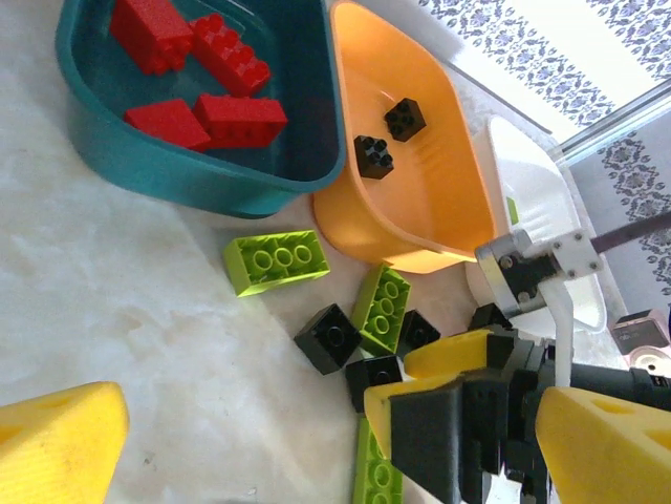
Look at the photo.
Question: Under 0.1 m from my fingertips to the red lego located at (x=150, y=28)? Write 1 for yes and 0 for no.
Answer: 0

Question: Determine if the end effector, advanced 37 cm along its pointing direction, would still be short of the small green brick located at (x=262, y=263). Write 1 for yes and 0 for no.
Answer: 0

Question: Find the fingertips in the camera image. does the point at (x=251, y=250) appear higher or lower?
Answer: higher

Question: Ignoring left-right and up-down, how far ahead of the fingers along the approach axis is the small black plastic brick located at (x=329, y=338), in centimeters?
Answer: 14.2

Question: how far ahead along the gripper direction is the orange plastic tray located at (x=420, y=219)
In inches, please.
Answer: 12.2

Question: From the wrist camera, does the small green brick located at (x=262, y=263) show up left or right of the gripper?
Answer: left

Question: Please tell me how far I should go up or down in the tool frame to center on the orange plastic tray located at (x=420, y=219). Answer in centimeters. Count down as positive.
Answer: 7.4

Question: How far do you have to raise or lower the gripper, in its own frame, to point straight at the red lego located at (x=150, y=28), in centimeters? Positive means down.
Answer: -8.7

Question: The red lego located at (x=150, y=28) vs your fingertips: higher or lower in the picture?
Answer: higher

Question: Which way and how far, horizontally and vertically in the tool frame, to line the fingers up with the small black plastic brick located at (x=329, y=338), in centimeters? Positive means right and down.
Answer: [-0.1, 8.9]

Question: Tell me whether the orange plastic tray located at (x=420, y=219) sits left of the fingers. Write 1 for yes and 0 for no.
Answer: 0

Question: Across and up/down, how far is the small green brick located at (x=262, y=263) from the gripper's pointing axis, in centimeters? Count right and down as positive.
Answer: [-4.4, 4.7]

